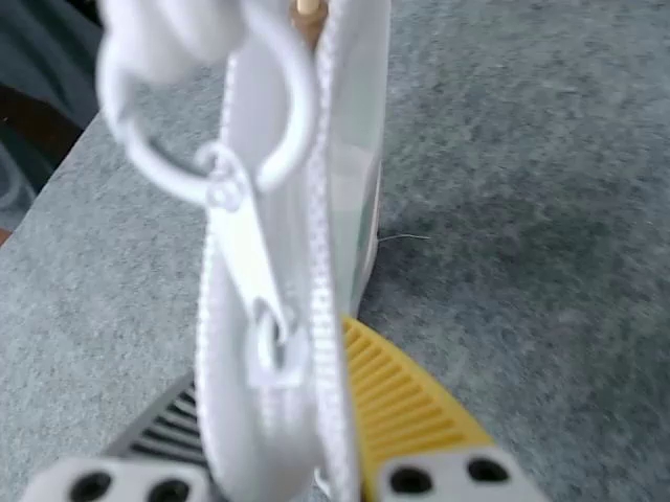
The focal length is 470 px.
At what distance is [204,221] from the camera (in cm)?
35.1

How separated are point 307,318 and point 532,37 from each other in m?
0.24

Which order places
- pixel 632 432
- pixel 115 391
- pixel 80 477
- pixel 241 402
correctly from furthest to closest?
1. pixel 115 391
2. pixel 632 432
3. pixel 241 402
4. pixel 80 477

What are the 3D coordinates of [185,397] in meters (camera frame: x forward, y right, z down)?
(0.119, -0.034, 0.038)

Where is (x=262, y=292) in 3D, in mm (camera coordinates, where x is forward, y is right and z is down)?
(110, -14, 11)

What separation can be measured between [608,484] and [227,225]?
0.663ft

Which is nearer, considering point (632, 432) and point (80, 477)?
point (80, 477)

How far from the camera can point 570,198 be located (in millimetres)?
242

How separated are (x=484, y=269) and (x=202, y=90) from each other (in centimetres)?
27.4

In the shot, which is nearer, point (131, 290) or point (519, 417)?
point (519, 417)

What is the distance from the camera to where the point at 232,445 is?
0.352 ft

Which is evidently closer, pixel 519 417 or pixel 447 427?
pixel 447 427

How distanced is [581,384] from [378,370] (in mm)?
131

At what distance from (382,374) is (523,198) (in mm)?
159

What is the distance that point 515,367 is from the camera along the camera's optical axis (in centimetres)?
23.0

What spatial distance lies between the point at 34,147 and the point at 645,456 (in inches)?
36.91

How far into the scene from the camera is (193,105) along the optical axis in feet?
1.29

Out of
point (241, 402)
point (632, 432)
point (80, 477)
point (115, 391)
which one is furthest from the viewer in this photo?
point (115, 391)

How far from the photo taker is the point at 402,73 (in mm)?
309

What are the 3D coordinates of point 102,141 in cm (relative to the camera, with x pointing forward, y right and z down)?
(43.3, -20.2, -9.5)

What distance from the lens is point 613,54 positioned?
0.25 metres

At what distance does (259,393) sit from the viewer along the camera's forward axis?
0.11 meters

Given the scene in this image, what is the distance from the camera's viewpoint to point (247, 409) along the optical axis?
11.1 centimetres
